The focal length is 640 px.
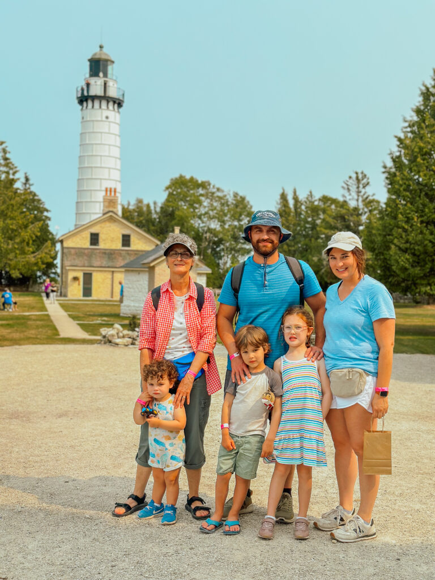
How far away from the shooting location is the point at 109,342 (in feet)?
58.9

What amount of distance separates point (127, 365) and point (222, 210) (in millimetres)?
54983

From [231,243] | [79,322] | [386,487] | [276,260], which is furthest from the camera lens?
[231,243]

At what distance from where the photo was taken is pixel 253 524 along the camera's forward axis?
189 inches

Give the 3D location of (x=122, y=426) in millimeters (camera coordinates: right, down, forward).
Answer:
(-1239, 1778, 8352)

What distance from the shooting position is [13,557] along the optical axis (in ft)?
13.6

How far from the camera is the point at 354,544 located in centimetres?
447

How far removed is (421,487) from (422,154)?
1832 centimetres

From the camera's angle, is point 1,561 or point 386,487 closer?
point 1,561

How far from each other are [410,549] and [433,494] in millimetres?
1432

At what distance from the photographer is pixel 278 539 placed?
4.49m

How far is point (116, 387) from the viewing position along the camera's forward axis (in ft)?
36.8

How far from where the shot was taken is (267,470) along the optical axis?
6.47 meters

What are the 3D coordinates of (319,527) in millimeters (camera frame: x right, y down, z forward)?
(749, 1750, 4711)

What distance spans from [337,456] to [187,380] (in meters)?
1.24

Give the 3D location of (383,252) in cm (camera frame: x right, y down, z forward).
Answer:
(617, -138, 2383)

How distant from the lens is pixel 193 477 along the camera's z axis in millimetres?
5051

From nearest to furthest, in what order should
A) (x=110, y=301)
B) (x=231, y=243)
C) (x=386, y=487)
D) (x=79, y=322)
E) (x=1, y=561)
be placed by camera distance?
(x=1, y=561) → (x=386, y=487) → (x=79, y=322) → (x=110, y=301) → (x=231, y=243)

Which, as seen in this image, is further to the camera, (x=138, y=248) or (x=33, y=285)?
(x=33, y=285)

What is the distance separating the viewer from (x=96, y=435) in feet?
25.6

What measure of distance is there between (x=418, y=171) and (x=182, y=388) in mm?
19175

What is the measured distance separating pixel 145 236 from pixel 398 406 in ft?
155
